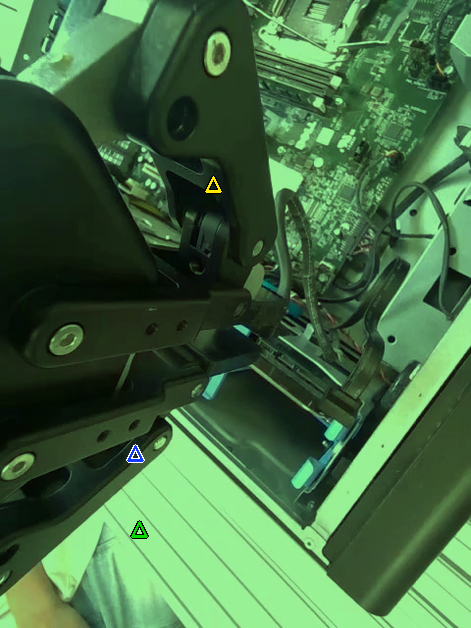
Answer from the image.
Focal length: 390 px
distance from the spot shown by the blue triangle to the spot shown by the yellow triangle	7 centimetres
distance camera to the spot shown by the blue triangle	11 centimetres
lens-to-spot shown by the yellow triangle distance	9 centimetres
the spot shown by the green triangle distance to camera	46 centimetres
